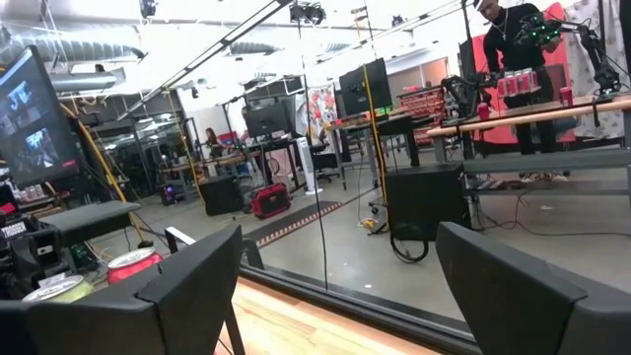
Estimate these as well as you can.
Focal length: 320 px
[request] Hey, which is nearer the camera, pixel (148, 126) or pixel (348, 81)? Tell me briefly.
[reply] Pixel (348, 81) sits closer.
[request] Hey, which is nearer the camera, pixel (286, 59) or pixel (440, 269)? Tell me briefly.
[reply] Pixel (440, 269) sits closer.
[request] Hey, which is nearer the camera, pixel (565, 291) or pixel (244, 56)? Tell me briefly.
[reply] Pixel (565, 291) sits closer.
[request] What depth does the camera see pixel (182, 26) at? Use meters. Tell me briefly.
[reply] I'd say 4.84 metres.
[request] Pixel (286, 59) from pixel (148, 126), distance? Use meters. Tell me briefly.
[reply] Best guess: 2.46 metres.
